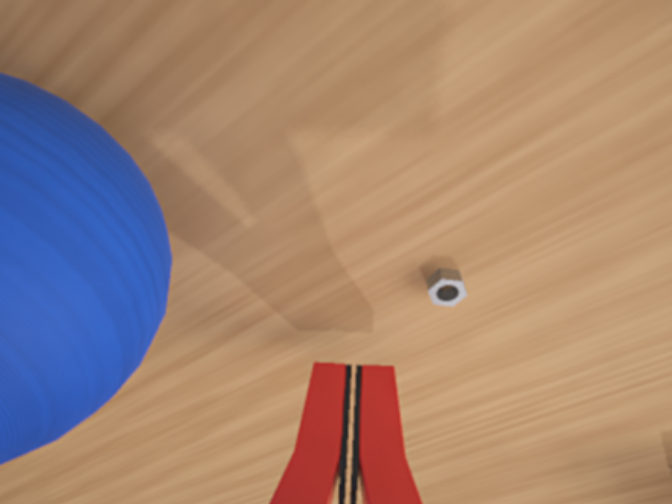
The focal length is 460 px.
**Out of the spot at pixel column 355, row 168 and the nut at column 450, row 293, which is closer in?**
the spot at pixel column 355, row 168

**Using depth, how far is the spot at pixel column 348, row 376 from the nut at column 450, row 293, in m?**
0.038 metres

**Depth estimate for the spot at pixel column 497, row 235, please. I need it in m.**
0.120 metres

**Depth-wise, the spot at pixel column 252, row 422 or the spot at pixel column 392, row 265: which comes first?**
the spot at pixel column 392, row 265

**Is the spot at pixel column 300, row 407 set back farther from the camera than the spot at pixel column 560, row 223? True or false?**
true

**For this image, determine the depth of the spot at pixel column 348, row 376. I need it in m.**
0.133 metres

